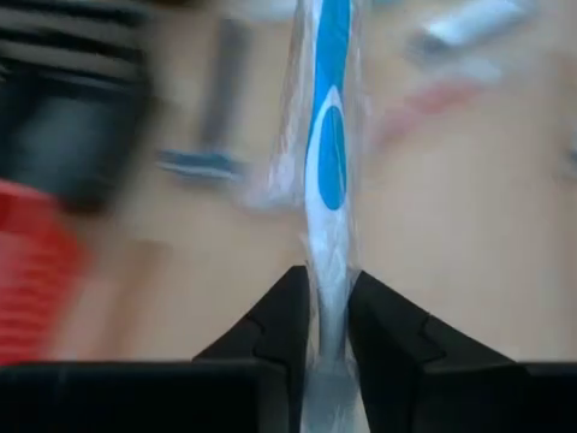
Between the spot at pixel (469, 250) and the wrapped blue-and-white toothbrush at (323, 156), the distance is 11.8 centimeters.
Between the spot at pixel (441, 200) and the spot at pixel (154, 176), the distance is 16.1 centimeters.
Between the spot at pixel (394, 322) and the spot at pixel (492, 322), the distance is 13.4 centimeters.
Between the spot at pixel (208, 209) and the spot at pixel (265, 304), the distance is 14.2 centimeters.
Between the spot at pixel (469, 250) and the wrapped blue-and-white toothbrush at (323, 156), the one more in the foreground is the wrapped blue-and-white toothbrush at (323, 156).
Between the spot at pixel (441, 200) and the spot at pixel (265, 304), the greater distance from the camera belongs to the spot at pixel (441, 200).
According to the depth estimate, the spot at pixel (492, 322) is 17.8 centimeters from the camera.
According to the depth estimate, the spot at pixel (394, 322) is 7.1 centimeters from the camera.
